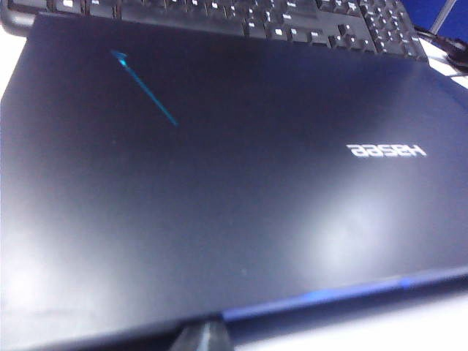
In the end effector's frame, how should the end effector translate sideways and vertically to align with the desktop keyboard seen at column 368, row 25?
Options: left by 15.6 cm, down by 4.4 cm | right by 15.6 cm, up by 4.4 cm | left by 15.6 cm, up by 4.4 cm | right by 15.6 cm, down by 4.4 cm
right by 15.6 cm, up by 4.4 cm
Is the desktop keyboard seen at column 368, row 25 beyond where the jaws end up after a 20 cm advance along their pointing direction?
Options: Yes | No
Yes
